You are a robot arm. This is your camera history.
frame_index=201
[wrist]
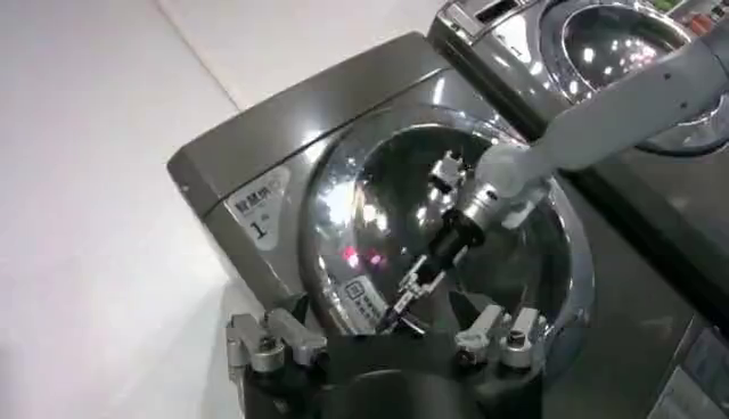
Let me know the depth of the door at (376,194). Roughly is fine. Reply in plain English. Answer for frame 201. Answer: Depth: 30 inches.
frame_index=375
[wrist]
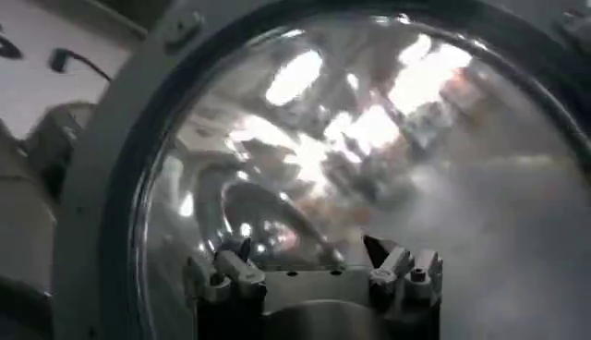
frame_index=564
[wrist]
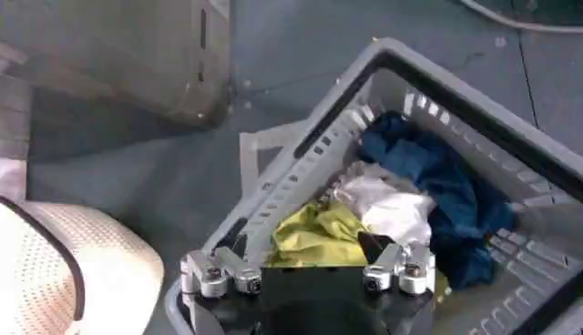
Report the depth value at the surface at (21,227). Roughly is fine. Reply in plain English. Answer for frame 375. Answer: Roughly 14 inches from the viewpoint.
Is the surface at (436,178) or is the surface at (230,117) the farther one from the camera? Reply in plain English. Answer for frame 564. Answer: The surface at (230,117) is deeper.
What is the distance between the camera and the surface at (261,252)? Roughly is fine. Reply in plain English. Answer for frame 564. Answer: Roughly 18 inches.
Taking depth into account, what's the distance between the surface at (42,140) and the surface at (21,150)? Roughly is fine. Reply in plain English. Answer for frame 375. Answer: My estimate is 2 inches.
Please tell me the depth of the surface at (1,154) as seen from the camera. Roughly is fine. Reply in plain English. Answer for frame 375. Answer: Somewhere near 16 inches.
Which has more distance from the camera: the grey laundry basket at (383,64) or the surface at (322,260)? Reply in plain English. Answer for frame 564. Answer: The surface at (322,260) is more distant.
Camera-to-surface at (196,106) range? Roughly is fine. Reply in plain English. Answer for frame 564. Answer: Around 24 inches.
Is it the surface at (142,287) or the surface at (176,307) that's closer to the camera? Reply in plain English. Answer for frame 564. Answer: The surface at (176,307) is closer to the camera.
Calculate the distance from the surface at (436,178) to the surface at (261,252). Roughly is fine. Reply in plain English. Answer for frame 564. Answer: I'd say 11 inches.
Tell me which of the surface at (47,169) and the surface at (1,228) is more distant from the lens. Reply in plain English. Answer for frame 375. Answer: Farther: the surface at (47,169)
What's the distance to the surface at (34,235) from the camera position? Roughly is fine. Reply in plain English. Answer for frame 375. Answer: Depth: 14 inches.
